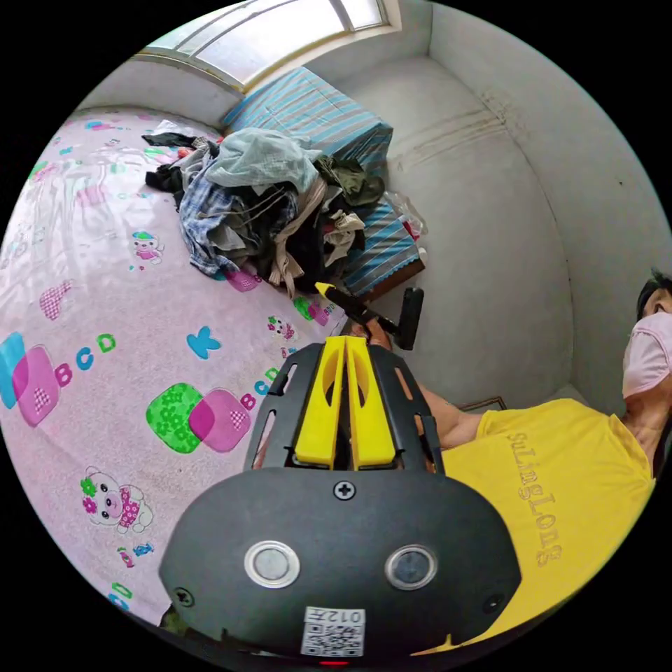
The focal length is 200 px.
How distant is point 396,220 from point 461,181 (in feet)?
3.049

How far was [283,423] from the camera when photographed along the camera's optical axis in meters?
0.071

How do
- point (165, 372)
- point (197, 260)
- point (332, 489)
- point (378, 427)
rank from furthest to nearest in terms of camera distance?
point (197, 260) > point (165, 372) > point (378, 427) > point (332, 489)

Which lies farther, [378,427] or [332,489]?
[378,427]

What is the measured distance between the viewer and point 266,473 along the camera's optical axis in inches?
1.98

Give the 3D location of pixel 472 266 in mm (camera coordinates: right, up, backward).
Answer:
(1292, 723, -1565)

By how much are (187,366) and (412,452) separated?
479 millimetres

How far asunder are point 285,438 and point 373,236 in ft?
4.508

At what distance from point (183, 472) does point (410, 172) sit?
220.3 centimetres

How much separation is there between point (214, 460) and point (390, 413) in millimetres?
436

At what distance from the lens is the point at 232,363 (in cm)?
48.0

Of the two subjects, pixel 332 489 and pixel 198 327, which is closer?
pixel 332 489

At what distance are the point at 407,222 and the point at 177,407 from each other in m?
1.452

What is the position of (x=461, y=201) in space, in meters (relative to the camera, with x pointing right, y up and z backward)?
(1.093, 1.231, -1.278)

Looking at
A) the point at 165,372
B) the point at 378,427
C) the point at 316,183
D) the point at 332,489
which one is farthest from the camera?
the point at 316,183

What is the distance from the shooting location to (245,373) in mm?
501

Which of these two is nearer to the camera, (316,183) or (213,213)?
(213,213)

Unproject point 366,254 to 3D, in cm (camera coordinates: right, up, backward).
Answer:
(19.5, 59.3, -126.6)

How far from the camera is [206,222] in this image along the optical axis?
49.0cm

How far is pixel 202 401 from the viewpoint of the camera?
365 millimetres

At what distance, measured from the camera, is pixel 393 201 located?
1101 millimetres

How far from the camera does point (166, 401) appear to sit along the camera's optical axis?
295 mm

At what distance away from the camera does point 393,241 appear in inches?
46.52
